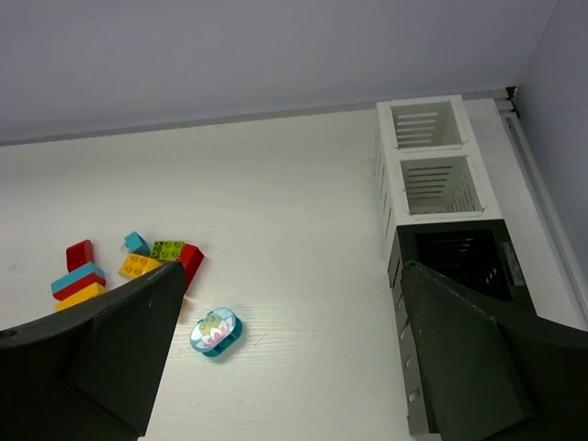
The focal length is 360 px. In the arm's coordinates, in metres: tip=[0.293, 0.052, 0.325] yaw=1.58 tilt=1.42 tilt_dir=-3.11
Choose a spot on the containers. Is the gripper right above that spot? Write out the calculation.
Containers: pixel (439, 185)
Going straight down, the gripper lands at: (336, 382)
Gap right in the image ≈ 0.147 m
Gap up in the image ≈ 0.215 m
Image right, in the arm's axes = (cos(yaw), sin(yaw)) = (cos(1.58), sin(1.58)) = (-0.009, 1.000)
Image up, in the arm's axes = (-sin(yaw), cos(yaw)) = (-1.000, -0.009)
Move = gap right × image right + gap up × image up = 0.147 × (-0.009, 1.000) + 0.215 × (-1.000, -0.009) = (-0.216, 0.145) m
New position = tip + move = (0.293, 0.052) + (-0.216, 0.145) = (0.077, 0.197) m
Distance to move = √((-0.216)² + 0.145²) = 0.260 m
Lined up (within 0.02 m)? 0.260 ≥ 0.02, so no
